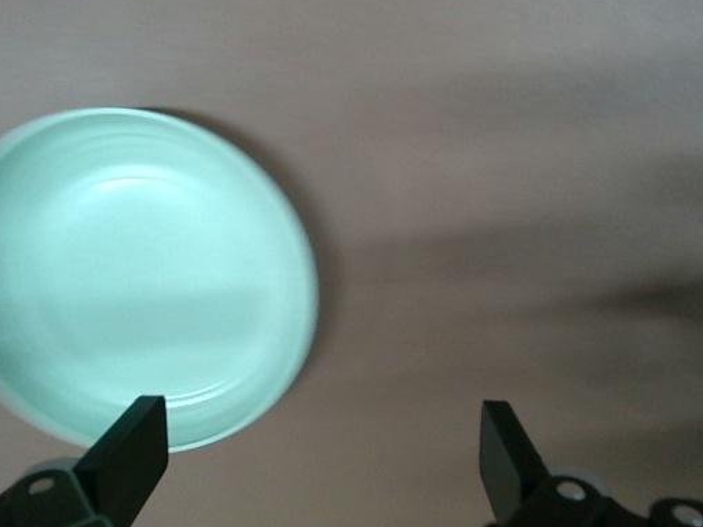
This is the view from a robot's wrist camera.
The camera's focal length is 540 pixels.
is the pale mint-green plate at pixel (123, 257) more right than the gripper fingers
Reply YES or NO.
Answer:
NO
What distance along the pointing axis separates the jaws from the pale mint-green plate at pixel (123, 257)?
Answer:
143 millimetres
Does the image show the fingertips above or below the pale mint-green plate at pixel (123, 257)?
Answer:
below
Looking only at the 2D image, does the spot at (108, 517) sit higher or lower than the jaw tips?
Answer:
lower
